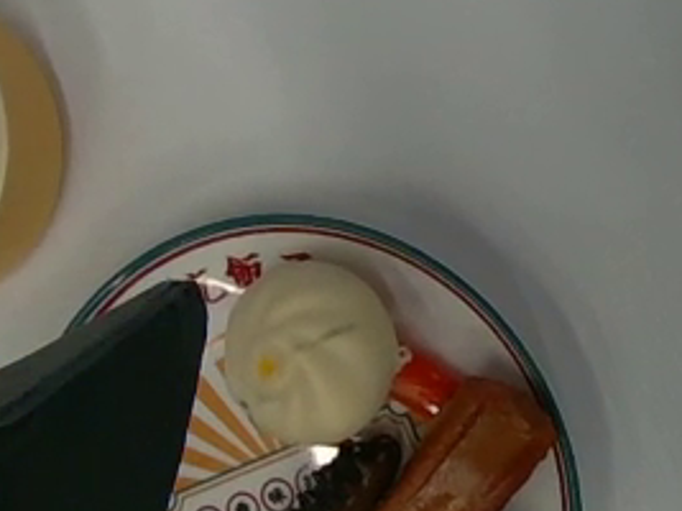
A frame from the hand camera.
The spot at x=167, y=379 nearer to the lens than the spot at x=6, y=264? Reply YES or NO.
YES
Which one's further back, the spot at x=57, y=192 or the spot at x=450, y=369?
the spot at x=57, y=192
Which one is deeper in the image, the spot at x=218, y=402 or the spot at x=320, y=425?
the spot at x=218, y=402
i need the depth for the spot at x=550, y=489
321 millimetres
